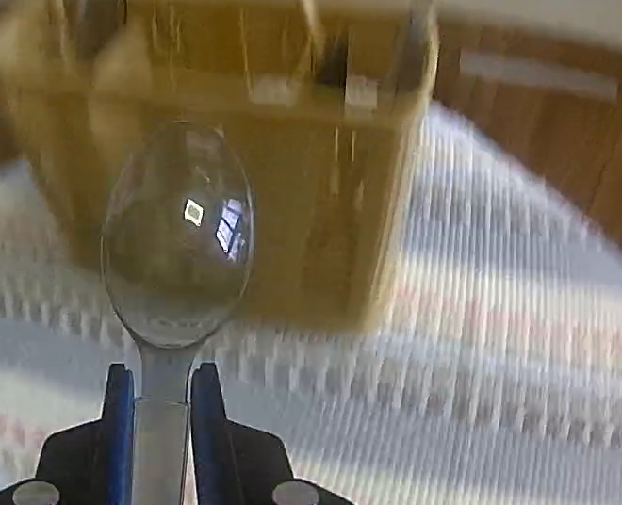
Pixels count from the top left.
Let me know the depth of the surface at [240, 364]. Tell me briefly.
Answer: The surface at [240, 364] is at a depth of 286 mm.
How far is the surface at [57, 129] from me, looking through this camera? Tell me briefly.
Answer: The surface at [57, 129] sits 225 mm from the camera.
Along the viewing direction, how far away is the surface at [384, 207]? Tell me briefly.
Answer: The camera sees the surface at [384, 207] at a depth of 219 mm.
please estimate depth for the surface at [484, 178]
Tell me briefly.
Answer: The depth of the surface at [484, 178] is 364 mm.
